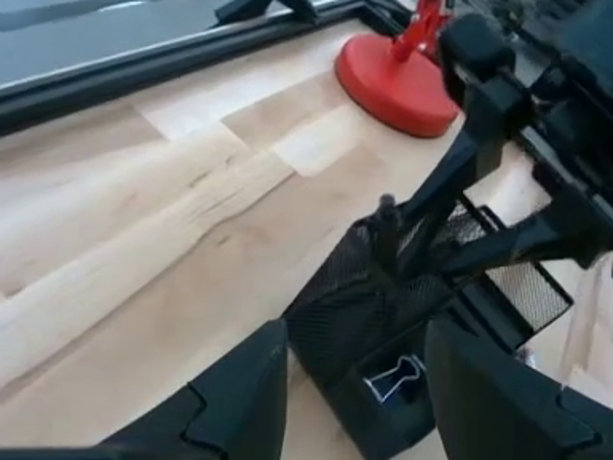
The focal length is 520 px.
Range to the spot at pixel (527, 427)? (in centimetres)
6.4 cm.

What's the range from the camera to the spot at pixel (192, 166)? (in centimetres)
37.5 cm.

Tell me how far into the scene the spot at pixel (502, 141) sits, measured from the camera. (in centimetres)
27.8 cm.

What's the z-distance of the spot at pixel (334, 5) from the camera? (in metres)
0.624 m.

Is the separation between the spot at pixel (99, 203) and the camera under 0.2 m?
Nope.

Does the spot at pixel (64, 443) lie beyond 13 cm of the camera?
Yep.

